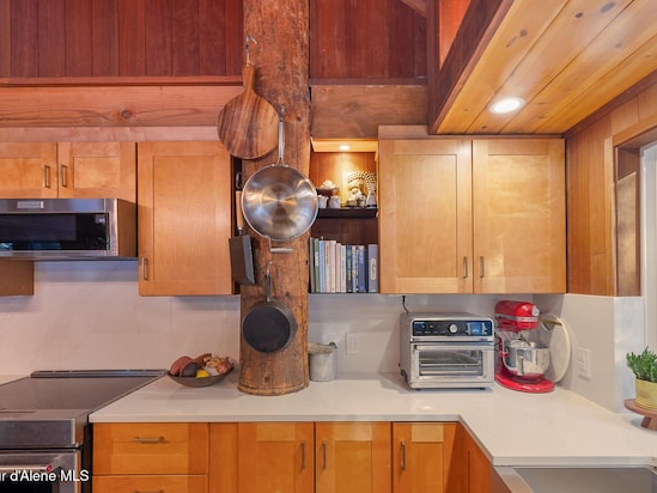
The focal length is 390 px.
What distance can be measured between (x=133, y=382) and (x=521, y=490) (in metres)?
1.78

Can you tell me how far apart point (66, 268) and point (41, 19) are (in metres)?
1.32

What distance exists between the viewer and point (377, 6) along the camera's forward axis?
2.00m

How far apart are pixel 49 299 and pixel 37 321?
0.13 meters

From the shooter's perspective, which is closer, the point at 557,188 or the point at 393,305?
the point at 557,188

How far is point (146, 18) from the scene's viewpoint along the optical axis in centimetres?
207

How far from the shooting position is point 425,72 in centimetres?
198

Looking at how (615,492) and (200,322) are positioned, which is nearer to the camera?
(615,492)

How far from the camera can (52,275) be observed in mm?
2175

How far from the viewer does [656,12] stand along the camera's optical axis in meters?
0.90

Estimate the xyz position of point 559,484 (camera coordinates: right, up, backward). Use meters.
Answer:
(0.71, -0.73, -1.16)

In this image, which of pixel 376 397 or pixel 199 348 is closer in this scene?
pixel 376 397

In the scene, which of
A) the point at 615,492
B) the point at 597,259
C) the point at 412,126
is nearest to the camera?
the point at 615,492

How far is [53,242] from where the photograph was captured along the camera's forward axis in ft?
5.77

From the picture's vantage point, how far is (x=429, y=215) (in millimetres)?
1754

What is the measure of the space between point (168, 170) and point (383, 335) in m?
1.37

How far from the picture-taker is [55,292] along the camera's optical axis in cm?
218

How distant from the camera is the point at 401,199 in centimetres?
176

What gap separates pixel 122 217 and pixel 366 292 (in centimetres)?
116

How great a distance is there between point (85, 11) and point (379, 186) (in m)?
1.82

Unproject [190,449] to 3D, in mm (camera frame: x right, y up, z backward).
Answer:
(-522, -774, -1507)

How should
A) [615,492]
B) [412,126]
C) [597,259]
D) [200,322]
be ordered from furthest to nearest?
[200,322]
[412,126]
[597,259]
[615,492]

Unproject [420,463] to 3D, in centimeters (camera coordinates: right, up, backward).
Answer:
(35, -83, -146)
